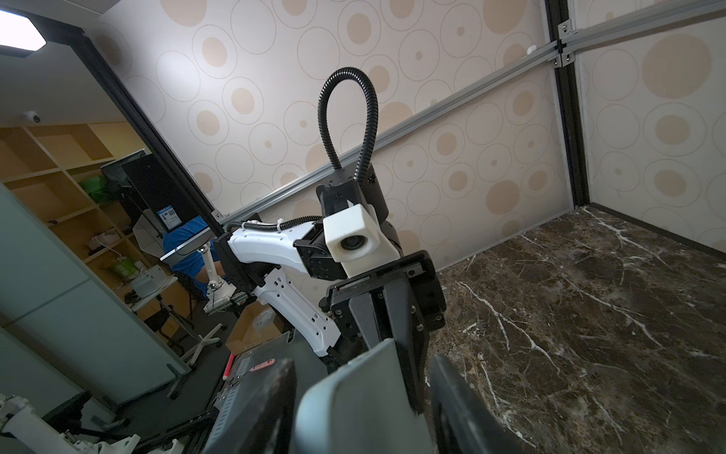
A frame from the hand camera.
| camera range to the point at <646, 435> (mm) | 345 |
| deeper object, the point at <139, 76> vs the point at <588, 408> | point at <139, 76> |
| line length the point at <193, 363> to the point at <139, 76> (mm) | 2515 |
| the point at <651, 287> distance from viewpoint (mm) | 490 |
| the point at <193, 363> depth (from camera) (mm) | 2335 |
